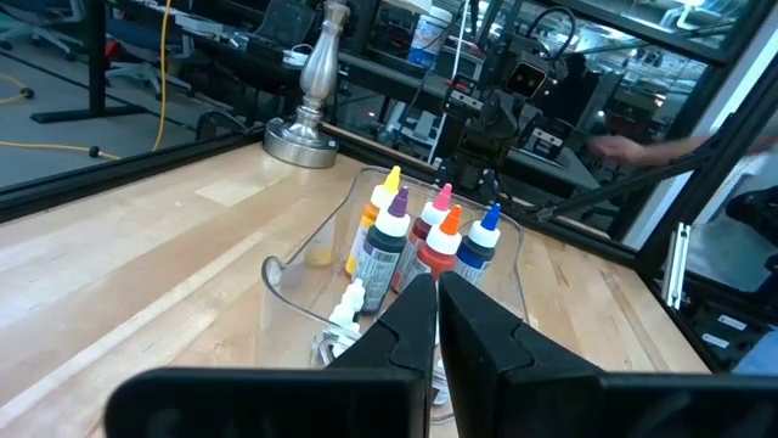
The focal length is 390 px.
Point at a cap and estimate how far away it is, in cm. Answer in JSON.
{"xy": [384, 190], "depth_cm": 37.0}
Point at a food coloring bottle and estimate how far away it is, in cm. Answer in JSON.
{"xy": [435, 207], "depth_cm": 37.8}
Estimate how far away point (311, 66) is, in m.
0.62
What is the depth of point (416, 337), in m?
0.07
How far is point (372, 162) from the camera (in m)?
0.77
